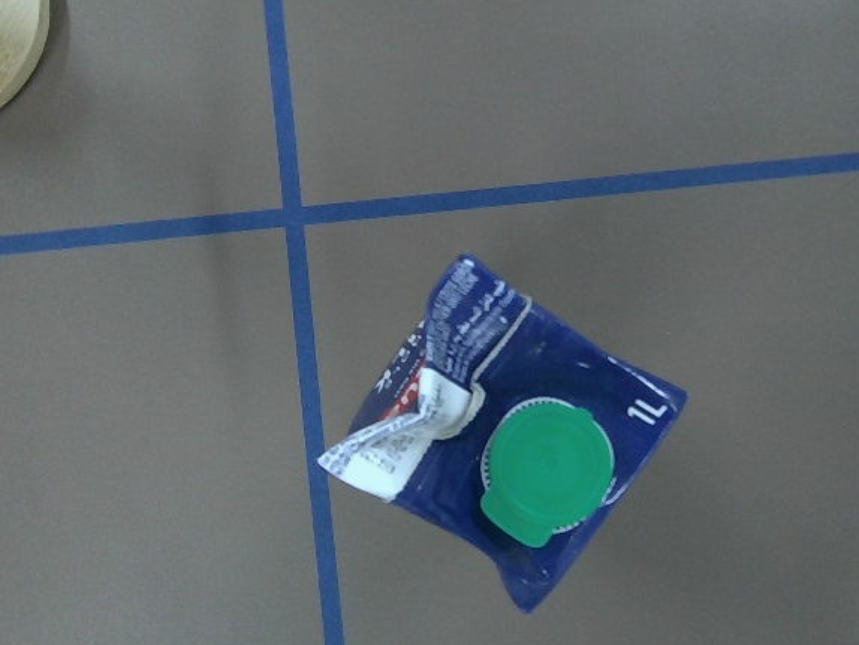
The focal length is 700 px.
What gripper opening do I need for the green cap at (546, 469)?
1.4 in
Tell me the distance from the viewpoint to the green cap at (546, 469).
6.7 in
